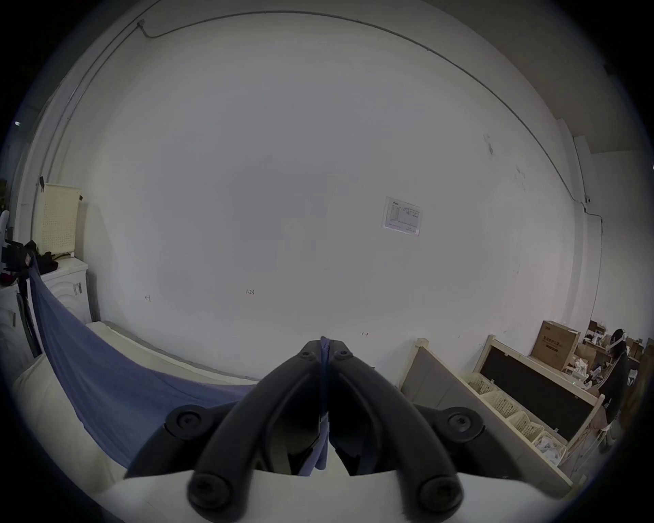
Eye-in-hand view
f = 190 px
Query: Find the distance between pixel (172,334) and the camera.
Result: Roughly 82.2 cm.
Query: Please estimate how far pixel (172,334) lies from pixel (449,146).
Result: They're about 200.1 cm apart.
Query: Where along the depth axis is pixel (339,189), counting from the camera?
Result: 86.6 cm, roughly.
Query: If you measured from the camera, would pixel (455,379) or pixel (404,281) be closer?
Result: Pixel (455,379), it seems.
